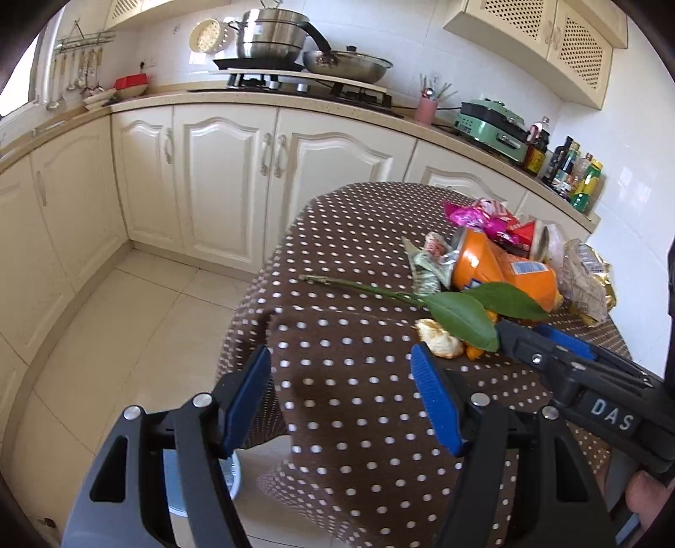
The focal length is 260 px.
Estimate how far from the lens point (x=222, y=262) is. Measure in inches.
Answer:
42.0 inches.
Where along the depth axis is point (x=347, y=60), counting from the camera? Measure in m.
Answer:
0.629 metres.
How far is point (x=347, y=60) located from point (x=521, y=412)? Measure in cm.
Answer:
96.3 centimetres.
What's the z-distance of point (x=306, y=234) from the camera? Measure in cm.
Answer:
23.1 centimetres.
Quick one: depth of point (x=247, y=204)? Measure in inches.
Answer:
34.0 inches.
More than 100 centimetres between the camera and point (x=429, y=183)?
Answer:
No.
